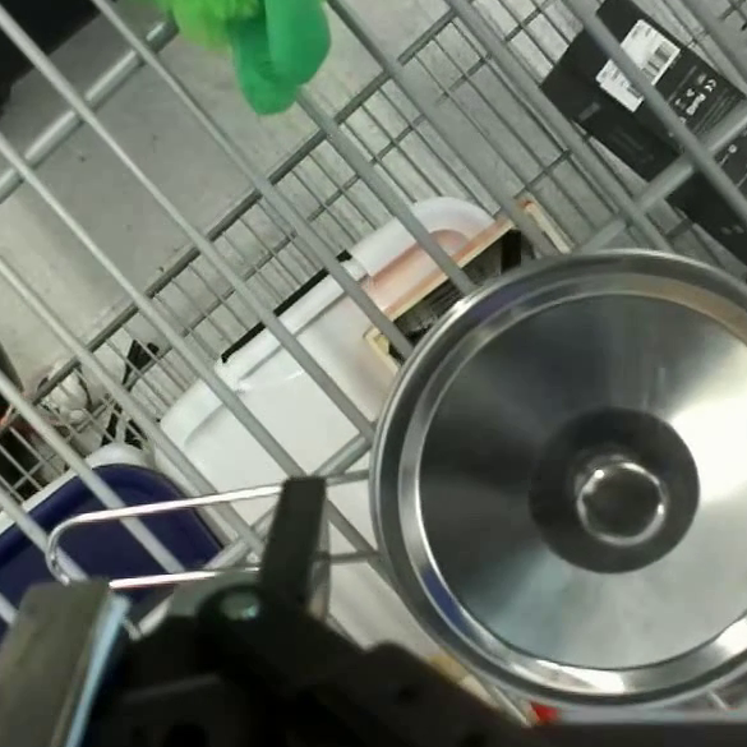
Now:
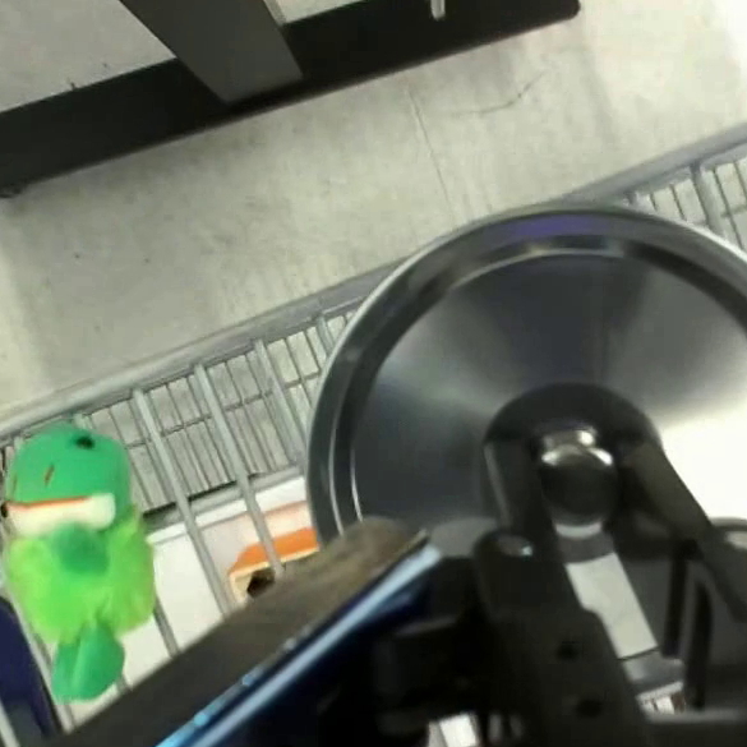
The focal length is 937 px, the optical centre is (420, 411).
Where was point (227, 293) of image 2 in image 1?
[248, 139]
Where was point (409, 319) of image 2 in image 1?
moved
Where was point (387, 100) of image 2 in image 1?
out of view
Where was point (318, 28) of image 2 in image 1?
out of view
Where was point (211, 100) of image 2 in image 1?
out of view
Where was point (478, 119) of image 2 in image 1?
out of view
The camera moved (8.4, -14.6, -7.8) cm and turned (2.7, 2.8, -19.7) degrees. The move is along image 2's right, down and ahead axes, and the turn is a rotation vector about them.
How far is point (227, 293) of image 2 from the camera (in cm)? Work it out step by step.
Same point in image 1: (248, 139)
Lens distortion: small
Without the rotation = (248, 139) rotated by (-2.7, -2.8, 19.7) degrees = (298, 134)
Disparity in y = 134 − 293 = -159 px
Pixels from centre = 134 − 411 = -277 px
Depth = (focal length × move down − pixels from centre × move ahead) / disparity = (937 × (-14.6) − (-277) × (-7.8)) / (-159) = (-13680.2 − 2160.6) / (-159) = -15840.8 / (-159) = 99.6 cm
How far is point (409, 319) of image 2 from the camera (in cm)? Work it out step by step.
Same point in image 1: it moved, so can't triangulate
Depth ≈ 18.7 cm
